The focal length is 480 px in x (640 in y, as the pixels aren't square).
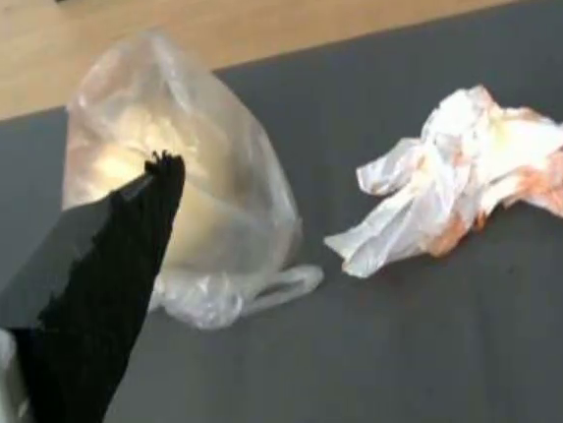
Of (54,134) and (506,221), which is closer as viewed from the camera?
(506,221)

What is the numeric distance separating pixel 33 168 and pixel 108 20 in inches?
4.91

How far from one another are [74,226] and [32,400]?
0.026 meters

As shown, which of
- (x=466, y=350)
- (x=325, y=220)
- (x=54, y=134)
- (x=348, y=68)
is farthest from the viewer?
(x=54, y=134)

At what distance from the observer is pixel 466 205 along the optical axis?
0.672ft

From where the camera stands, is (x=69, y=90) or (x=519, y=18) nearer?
(x=519, y=18)

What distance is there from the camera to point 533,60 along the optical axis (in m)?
0.255

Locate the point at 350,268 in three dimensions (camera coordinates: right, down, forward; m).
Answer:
(0.031, 0.019, 0.213)

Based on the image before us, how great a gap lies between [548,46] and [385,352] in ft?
0.556

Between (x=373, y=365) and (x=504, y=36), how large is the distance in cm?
17.3

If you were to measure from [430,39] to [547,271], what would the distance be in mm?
137

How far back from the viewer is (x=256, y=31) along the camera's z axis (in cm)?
34.6

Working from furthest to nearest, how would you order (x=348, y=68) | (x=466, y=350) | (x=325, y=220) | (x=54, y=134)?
(x=54, y=134) > (x=348, y=68) > (x=325, y=220) > (x=466, y=350)

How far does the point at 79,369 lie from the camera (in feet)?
0.272

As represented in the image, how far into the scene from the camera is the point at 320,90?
29.4 cm

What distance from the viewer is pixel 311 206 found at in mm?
251

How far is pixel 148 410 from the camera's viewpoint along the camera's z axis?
222mm

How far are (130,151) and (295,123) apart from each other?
0.100 metres

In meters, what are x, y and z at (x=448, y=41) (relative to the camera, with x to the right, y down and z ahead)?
(0.103, -0.079, 0.282)

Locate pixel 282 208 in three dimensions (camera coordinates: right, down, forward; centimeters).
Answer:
(0.1, -0.1, 21.9)

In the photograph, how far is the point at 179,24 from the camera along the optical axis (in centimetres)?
37.5

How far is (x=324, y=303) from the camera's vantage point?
0.725 feet

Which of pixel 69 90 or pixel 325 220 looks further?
pixel 69 90
